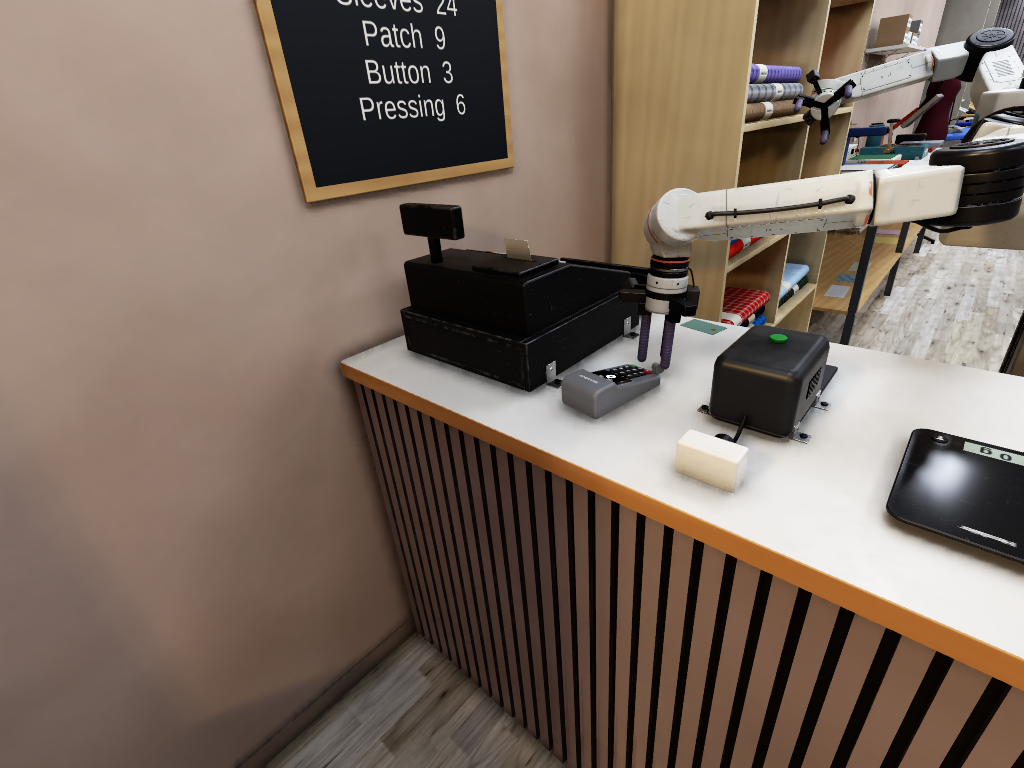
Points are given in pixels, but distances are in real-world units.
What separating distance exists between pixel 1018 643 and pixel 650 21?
160.4 centimetres

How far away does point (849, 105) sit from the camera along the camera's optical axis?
2.204 metres

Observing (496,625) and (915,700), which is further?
(496,625)

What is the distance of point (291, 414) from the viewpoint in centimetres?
105.9

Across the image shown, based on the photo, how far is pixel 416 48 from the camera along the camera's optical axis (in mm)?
1043

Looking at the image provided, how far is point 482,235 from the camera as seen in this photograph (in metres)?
1.333

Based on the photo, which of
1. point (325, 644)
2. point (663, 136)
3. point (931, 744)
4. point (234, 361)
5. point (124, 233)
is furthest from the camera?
point (663, 136)

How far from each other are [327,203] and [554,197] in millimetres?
741

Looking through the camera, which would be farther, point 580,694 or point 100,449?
point 580,694

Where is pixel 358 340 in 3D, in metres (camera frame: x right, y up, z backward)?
(-0.349, 0.099, -1.134)

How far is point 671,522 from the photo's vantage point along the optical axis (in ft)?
2.052

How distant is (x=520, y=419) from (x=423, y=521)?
1.615 ft

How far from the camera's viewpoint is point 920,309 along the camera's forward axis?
3.431 metres

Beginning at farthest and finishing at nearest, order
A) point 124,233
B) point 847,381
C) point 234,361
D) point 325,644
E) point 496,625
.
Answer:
point 325,644
point 496,625
point 234,361
point 847,381
point 124,233

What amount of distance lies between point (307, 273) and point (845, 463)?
38.50 inches

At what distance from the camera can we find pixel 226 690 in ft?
3.652

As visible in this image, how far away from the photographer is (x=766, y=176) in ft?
6.415

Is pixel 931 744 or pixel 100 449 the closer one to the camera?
pixel 931 744

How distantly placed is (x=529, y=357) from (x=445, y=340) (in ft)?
0.717

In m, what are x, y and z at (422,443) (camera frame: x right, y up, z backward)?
(-0.184, -0.122, -1.026)

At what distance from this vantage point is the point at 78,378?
0.780 meters

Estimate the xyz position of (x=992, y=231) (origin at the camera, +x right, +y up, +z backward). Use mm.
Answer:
(997, 316, -1036)

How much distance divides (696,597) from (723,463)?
210 millimetres
